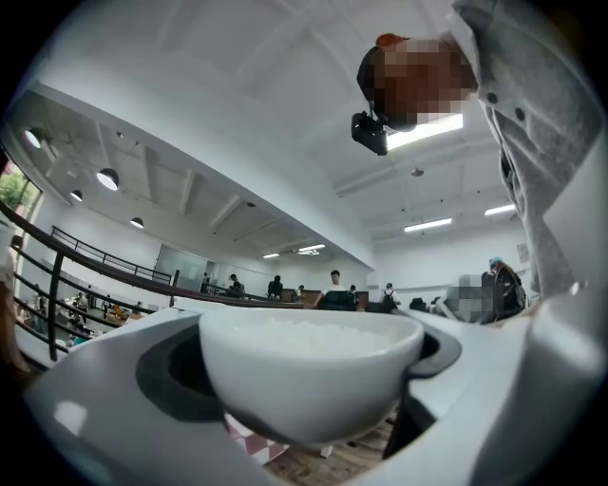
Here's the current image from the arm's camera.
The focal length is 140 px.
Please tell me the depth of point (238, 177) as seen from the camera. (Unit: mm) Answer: 1483 millimeters
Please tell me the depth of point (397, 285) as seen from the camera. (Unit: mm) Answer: 4394 millimeters
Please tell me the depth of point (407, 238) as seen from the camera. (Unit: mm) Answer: 4630 millimeters
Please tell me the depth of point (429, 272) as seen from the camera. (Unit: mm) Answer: 3889 millimeters
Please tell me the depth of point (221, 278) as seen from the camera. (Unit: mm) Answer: 5479 millimeters
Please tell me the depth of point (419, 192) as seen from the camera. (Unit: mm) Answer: 2985 millimeters
